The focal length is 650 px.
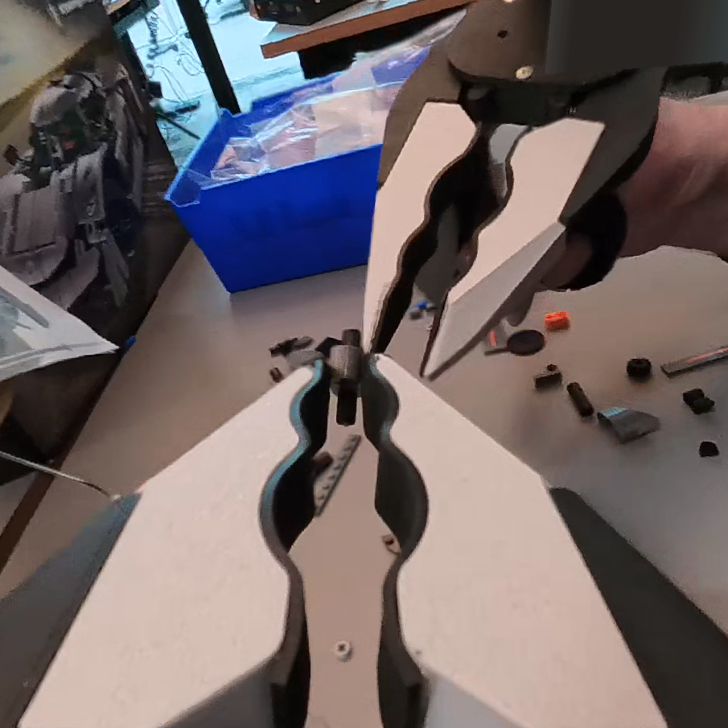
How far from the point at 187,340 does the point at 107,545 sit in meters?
0.500

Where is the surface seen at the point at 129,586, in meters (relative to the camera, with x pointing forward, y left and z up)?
(0.076, 0.029, -0.028)

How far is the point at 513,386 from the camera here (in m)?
0.411

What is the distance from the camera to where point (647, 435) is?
35.2cm

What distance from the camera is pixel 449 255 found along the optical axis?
0.870 feet

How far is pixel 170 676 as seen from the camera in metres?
0.065

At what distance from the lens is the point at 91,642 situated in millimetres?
68

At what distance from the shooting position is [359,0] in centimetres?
168.9

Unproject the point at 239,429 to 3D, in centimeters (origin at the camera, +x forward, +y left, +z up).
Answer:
(10.7, 2.1, -1.2)

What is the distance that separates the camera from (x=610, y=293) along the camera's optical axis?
0.459m

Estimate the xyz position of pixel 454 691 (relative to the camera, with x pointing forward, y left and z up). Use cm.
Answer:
(6.4, -0.9, -3.5)

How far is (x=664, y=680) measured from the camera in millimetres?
66

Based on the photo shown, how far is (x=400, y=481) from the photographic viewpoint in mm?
98
